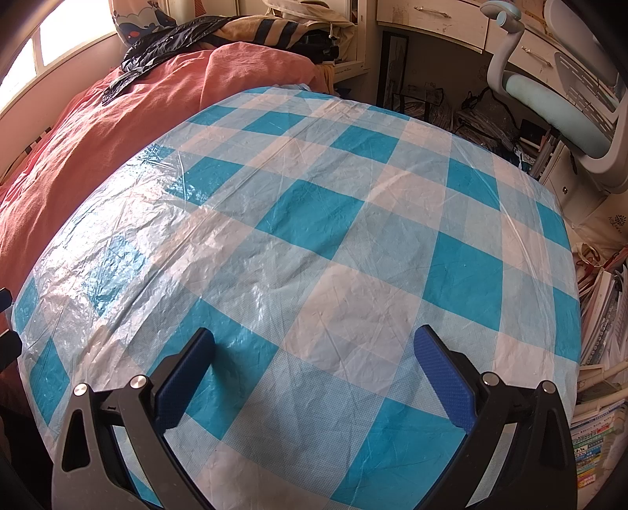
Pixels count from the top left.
Tell me: the spot at pixel 167,306 or the spot at pixel 178,219, which is nearer the camera?
A) the spot at pixel 178,219
B) the spot at pixel 167,306
B
Find the depth of the spot at pixel 394,380.
A) 9.8 centimetres
B) 14.1 centimetres
C) 6.9 centimetres
A
What depth would a depth sensor at the camera report for the spot at pixel 340,327?
A) 67.8 centimetres
B) 11.4 centimetres
C) 20.7 centimetres
D) 37.4 centimetres
B
Which object has the greater depth, the spot at pixel 140,101 or the spot at pixel 302,342?
A) the spot at pixel 302,342
B) the spot at pixel 140,101
B
From this vantage point, how far off is the spot at pixel 400,366?
A) 3.1 centimetres
B) 5.6 centimetres
C) 18.6 centimetres
D) 10.2 centimetres
D
What's the spatial distance between the spot at pixel 167,306 and the spot at pixel 302,342?
A) 8.1 centimetres
B) 5.2 centimetres
A
